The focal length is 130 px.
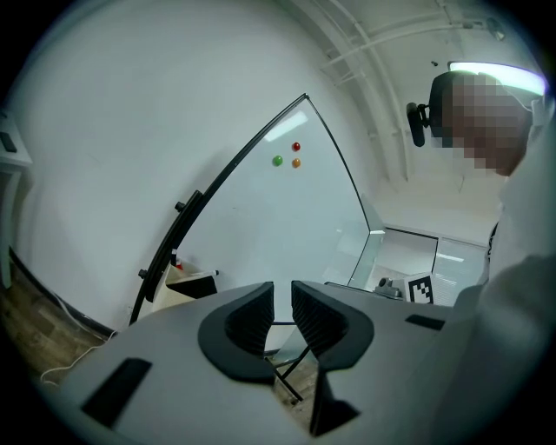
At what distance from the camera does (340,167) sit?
0.612m

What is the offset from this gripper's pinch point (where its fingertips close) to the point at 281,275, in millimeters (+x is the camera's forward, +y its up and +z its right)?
(375, -159, 5)

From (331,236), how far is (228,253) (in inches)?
20.06

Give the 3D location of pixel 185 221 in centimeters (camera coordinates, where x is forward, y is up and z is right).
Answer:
(26.9, -0.2, -21.8)

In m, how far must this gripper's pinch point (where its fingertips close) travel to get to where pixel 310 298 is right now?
0.031

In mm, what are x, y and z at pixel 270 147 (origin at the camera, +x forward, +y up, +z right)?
(376, 226, -25)

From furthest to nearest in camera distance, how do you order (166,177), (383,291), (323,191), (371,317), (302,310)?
(323,191) → (166,177) → (383,291) → (302,310) → (371,317)

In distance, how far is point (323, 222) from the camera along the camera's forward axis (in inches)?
23.03

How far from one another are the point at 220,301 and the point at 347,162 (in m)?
1.649

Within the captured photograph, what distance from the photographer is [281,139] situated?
39.4cm

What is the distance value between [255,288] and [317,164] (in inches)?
20.95

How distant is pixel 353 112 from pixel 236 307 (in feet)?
7.503

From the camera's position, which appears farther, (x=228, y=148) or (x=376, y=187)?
(x=376, y=187)

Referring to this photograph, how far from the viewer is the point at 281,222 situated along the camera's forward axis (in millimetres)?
442

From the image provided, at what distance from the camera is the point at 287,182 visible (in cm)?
43.2

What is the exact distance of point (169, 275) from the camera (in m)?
0.209

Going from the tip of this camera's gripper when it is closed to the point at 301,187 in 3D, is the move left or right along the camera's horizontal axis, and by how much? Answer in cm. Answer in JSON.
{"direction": "right", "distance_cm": 7.8}

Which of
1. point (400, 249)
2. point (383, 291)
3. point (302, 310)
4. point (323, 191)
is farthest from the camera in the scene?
point (400, 249)

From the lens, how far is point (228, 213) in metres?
0.335

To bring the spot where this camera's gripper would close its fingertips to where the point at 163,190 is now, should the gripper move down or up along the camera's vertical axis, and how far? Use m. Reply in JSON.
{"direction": "up", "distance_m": 0.122}

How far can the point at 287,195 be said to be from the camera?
441mm

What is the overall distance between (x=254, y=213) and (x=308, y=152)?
32.0cm

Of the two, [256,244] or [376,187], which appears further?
[376,187]

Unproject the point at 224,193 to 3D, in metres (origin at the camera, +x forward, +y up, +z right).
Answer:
(0.322, 0.070, -0.140)

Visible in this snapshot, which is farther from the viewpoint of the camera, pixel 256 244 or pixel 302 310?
pixel 256 244

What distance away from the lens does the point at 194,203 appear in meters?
0.274

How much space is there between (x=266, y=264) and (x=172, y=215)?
31.7 cm
